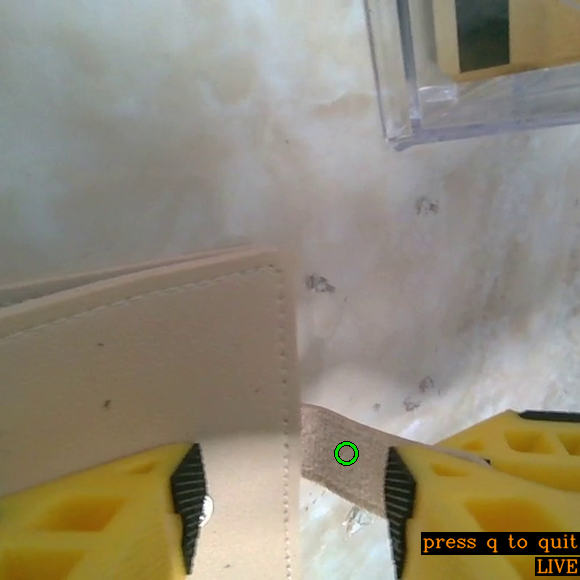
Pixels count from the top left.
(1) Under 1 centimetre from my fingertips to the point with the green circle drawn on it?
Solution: No.
